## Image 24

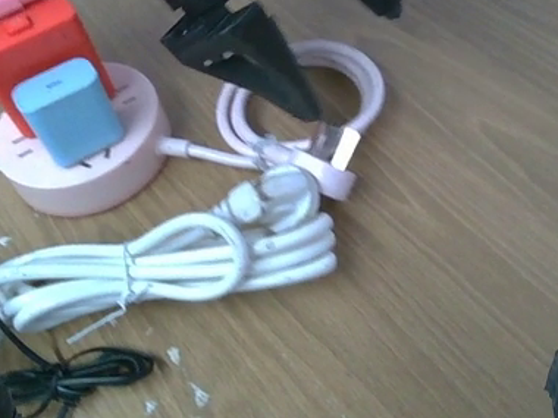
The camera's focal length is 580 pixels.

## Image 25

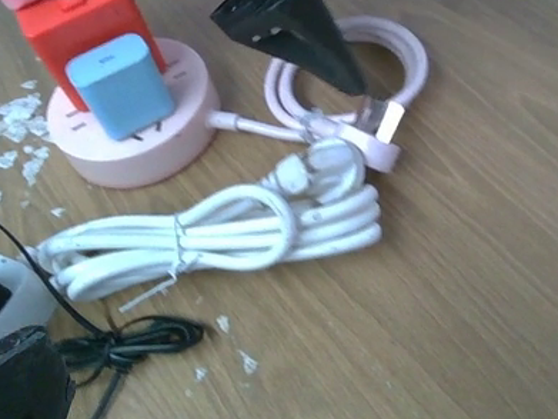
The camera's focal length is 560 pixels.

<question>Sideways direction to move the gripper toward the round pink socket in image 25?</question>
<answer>Left</answer>
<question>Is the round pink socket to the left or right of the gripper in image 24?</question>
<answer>Left</answer>
